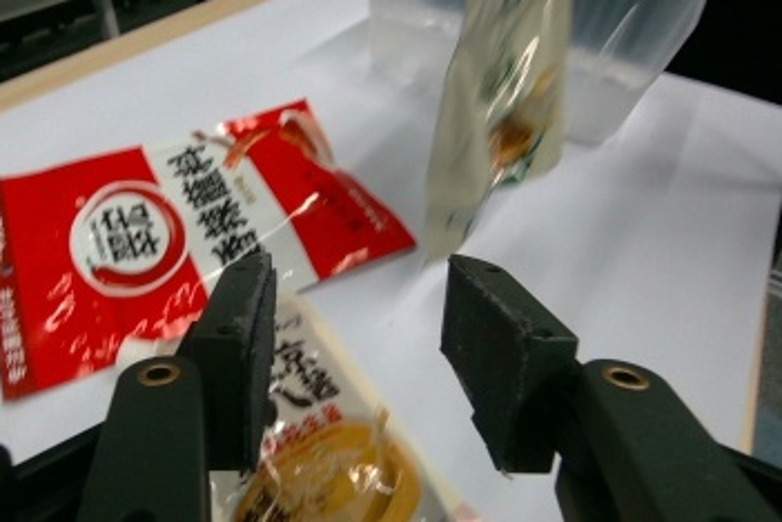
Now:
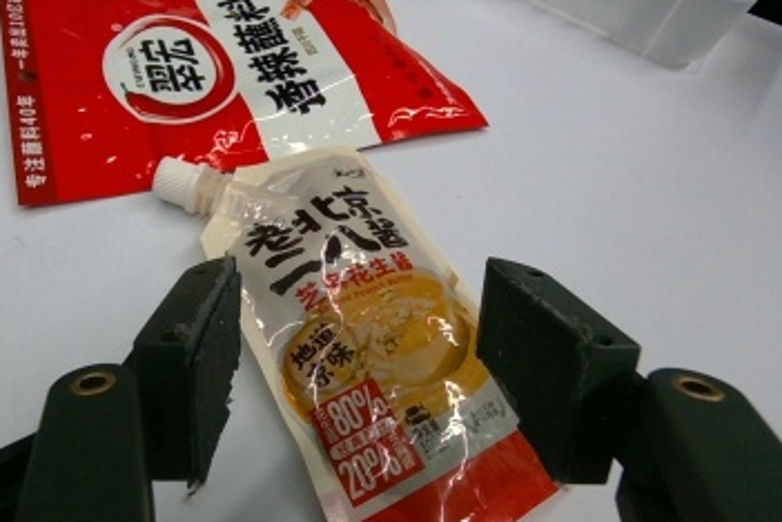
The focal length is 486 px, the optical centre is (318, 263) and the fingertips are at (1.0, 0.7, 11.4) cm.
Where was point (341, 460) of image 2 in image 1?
out of view
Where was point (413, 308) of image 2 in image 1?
[342, 461]
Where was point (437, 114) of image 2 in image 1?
[367, 243]
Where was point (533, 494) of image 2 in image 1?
out of view
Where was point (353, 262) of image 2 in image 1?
[287, 423]
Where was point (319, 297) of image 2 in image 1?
[260, 463]
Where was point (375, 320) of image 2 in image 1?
[308, 479]
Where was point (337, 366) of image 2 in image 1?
out of view
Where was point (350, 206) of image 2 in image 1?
[287, 362]
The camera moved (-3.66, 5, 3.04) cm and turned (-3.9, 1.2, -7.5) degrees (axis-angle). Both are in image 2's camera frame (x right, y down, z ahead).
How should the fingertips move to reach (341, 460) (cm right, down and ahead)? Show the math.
Match in image 1: out of view, so can't triangulate
Depth by eye ~ 13.9 cm
Right of the camera = (x - centre x) * depth / focal length = (341 - 318) * 13.9 / 486 = 0.7 cm
Down from the camera = (y - centre y) * depth / focal length = (460 - 263) * 13.9 / 486 = 5.6 cm
From the fingertips = (right, down, depth) - fingertips = (0.7, 5.6, 13.9) - (1.0, 0.7, 11.4) = (-0.3, 4.9, 2.5) cm
Would closing now pinch that exact spot? no
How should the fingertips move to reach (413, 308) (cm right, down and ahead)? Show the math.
Match in image 1: (342, 461)
Lens distortion: small
Corrected for the turn = (342, 461) rotated by (3.9, -1.2, 7.5) degrees = (308, 424)
Shift in y = 424 - 308 = 116 px
Pixels from centre = 424 - 263 = 161 px
Depth = (focal length * move down - pixels from centre * move ahead) / shift = (486 * 5 - 161 * 3.04) / 116 = (2430 - 489.44) / 116 = 1940.56 / 116 = 16.7 cm
Right of the camera = (x - centre x) * depth / focal length = (413 - 318) * 16.7 / 486 = 3.3 cm
Down from the camera = (y - centre y) * depth / focal length = (308 - 263) * 16.7 / 486 = 1.5 cm
From the fingertips = (right, down, depth) - fingertips = (3.3, 1.5, 16.7) - (1.0, 0.7, 11.4) = (2.3, 0.8, 5.3) cm
Would closing now pinch that exact spot? no
